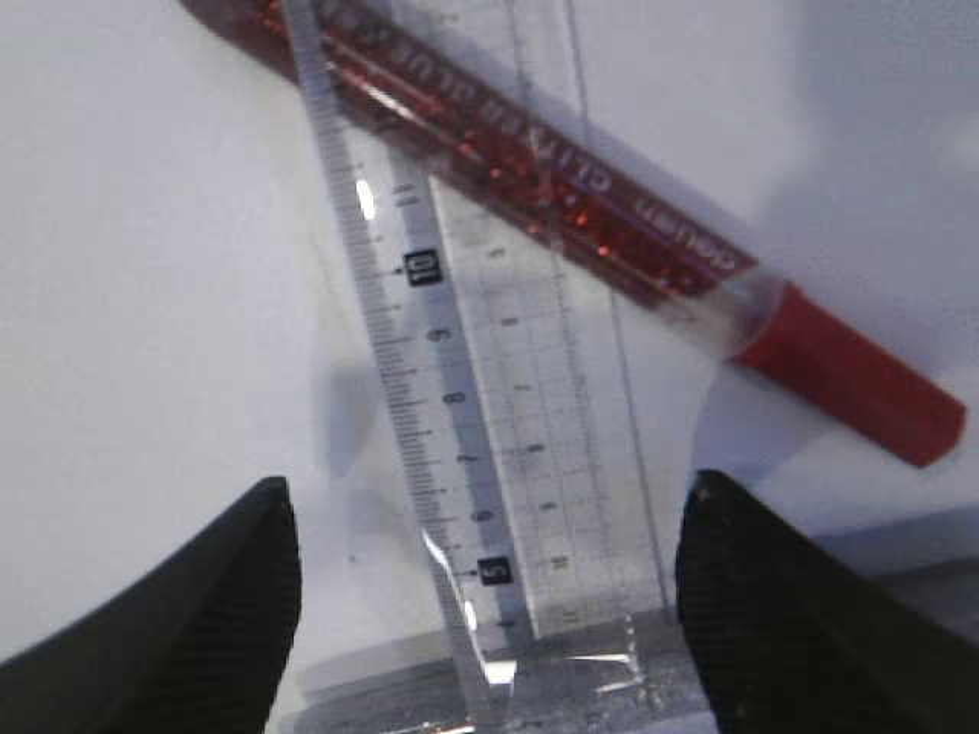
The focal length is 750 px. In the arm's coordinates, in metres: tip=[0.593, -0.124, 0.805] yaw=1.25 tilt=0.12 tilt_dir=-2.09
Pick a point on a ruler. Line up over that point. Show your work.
Ruler: pixel (539, 528)
Where the gripper would land: (485, 496)
Gap right in the picture ≈ 0.008 m
Gap up in the picture ≈ -0.003 m
Picture right, in the arm's axes = (cos(yaw), sin(yaw)) = (cos(1.25), sin(1.25)) = (0.315, 0.949)
Picture up, in the arm's axes = (-sin(yaw), cos(yaw)) = (-0.949, 0.315)
Move = gap right * picture right + gap up * picture up = 0.008 * (0.315, 0.949) + (-0.003) * (-0.949, 0.315) = (0.005, 0.007) m
Goal = tip + move = (0.593, -0.124) + (0.005, 0.007) = (0.598, -0.117) m
Length of the move = sqrt(0.005^2 + 0.007^2) = 0.009 m
Lined up to begin with (within 0.02 m)? 0.009 < 0.02, so yes
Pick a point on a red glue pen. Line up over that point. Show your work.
Red glue pen: pixel (400, 87)
Where the gripper would land: (485, 496)
Gap right in the picture ≈ -0.012 m
Gap up in the picture ≈ 0.061 m
Picture right, in the arm's axes = (cos(yaw), sin(yaw)) = (cos(1.25), sin(1.25)) = (0.315, 0.949)
Picture up, in the arm's axes = (-sin(yaw), cos(yaw)) = (-0.949, 0.315)
Move = gap right * picture right + gap up * picture up = -0.012 * (0.315, 0.949) + 0.061 * (-0.949, 0.315) = (-0.062, 0.008) m
Goal = tip + move = (0.593, -0.124) + (-0.062, 0.008) = (0.531, -0.116) m
Length of the move = sqrt((-0.062)^2 + 0.008^2) = 0.063 m
Lined up to begin with (within 0.02 m)? 0.063 >= 0.02, so no
